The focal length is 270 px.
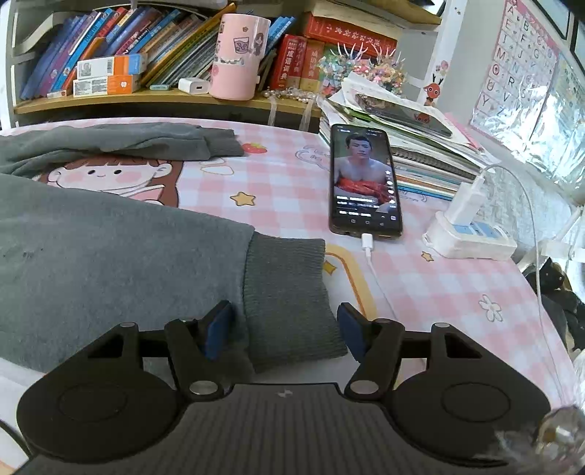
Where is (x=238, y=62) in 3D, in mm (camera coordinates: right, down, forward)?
(-73, -302, 382)

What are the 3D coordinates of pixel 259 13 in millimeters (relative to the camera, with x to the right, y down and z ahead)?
(-50, -498, 435)

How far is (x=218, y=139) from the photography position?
339mm

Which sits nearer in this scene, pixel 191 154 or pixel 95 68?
pixel 191 154

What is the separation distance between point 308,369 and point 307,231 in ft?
0.460

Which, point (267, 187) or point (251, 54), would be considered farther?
point (251, 54)

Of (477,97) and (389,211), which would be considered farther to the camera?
(477,97)

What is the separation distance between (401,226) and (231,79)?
0.367 metres

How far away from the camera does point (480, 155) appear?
341 millimetres

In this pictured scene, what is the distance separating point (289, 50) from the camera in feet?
1.445

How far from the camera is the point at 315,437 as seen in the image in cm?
4.2

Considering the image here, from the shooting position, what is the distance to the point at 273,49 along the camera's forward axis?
1.478ft

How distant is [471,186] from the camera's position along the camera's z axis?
24.3 cm

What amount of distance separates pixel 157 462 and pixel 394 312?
197mm

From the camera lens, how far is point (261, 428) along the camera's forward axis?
0.144 ft

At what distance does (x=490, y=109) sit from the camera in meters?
0.749

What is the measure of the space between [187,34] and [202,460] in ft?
1.974

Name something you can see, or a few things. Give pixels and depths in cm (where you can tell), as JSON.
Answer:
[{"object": "phone", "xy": [363, 183], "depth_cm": 27.5}, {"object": "sleeve", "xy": [109, 255]}, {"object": "white charging cable", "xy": [380, 284]}, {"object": "pink cup", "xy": [237, 55], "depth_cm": 37.3}, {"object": "ribbed cuff", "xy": [289, 292]}]
